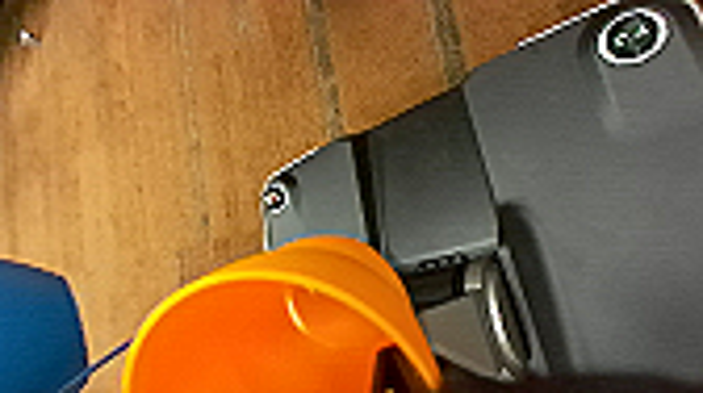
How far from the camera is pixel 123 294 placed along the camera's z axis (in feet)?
5.008

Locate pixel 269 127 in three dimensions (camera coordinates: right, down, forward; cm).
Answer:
(-23.7, -20.4, 111.4)

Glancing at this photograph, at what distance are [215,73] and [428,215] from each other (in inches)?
40.04

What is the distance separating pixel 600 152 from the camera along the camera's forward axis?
1.298 feet

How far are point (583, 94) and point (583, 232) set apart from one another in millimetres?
149

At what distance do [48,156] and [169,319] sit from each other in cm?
245.4

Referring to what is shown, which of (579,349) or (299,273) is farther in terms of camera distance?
(579,349)

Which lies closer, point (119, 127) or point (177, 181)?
point (177, 181)

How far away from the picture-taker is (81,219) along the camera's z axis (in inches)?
70.13

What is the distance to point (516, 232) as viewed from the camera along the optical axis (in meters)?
0.421

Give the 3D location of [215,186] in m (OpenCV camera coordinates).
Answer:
(-0.443, -0.034, 1.243)

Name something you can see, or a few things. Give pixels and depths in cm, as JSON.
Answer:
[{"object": "yellow-orange bowl", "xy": [278, 324], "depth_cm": 18.5}]

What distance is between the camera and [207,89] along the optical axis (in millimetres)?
1282

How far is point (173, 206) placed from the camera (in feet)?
4.451

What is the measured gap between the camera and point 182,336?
13.7 centimetres

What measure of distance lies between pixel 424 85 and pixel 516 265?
1.816ft

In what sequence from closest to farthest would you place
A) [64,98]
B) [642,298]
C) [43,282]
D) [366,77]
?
[43,282], [642,298], [366,77], [64,98]

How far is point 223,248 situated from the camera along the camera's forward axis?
118.7 centimetres
